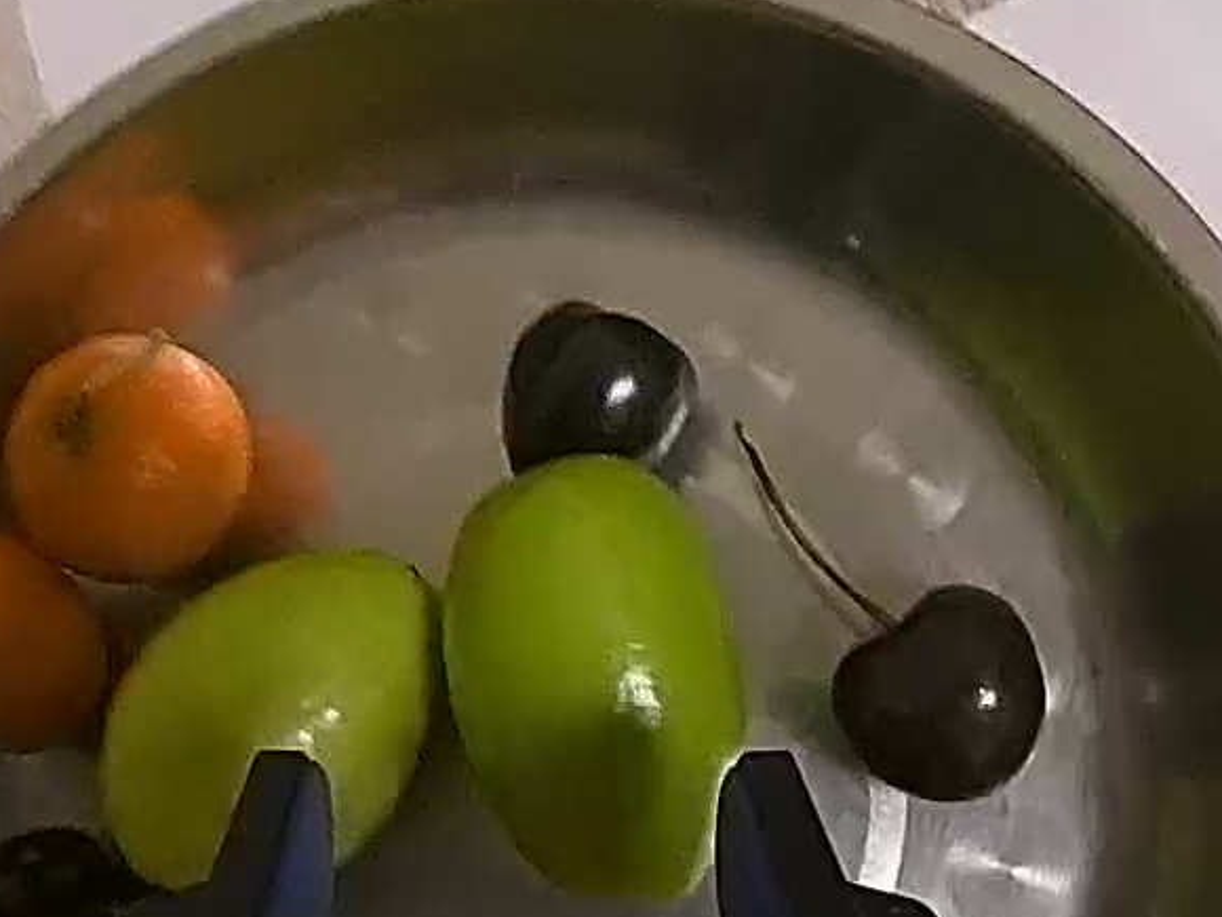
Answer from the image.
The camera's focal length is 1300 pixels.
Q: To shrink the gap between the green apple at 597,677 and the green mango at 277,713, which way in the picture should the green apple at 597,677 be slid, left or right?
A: left
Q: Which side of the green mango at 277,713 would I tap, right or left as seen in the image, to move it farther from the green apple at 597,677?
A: right
